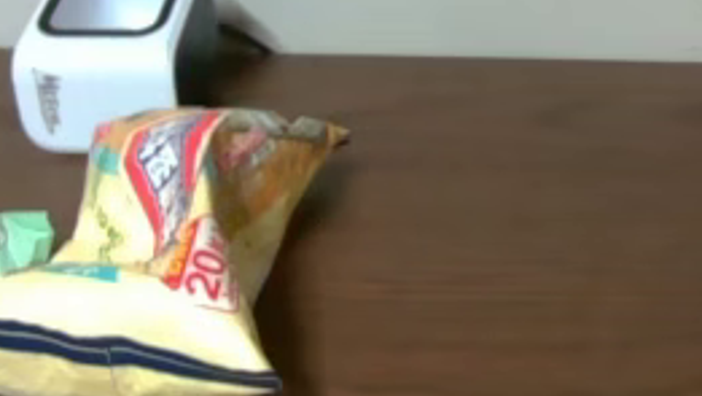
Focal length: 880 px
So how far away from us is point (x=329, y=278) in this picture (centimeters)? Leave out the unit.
40.8
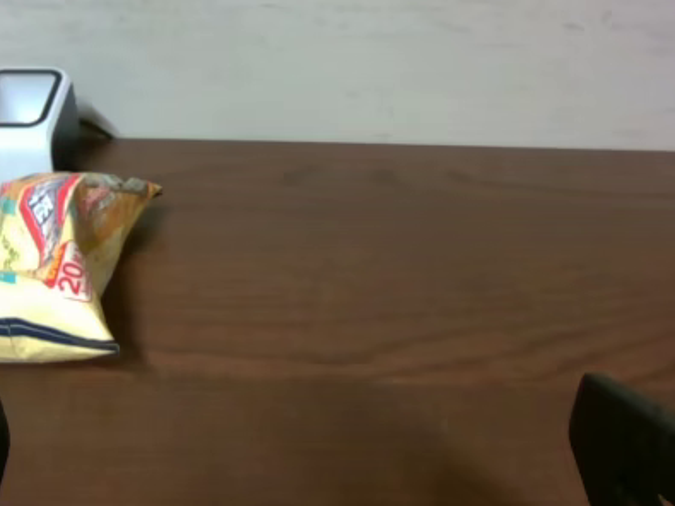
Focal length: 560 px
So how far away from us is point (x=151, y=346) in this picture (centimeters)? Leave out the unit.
33.3
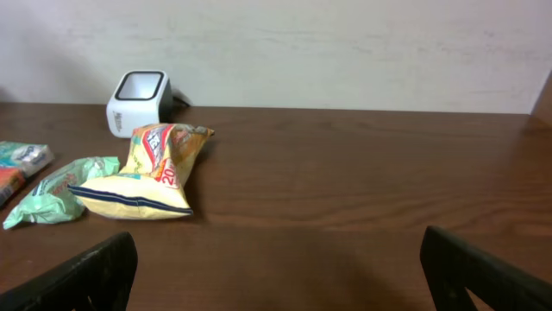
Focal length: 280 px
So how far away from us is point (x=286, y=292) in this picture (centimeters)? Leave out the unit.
25.3
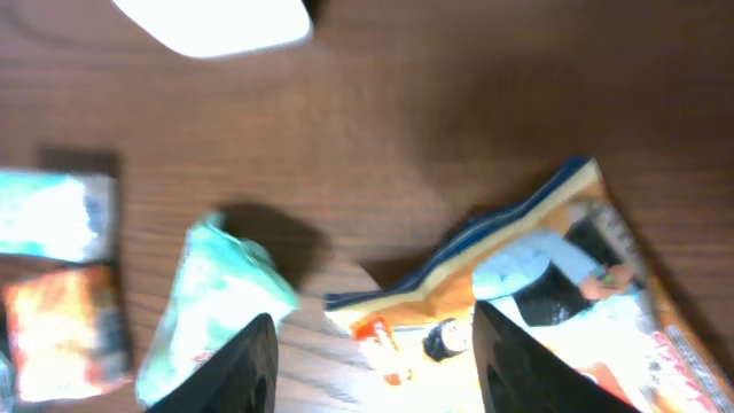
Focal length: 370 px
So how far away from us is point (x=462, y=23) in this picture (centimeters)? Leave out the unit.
18.5
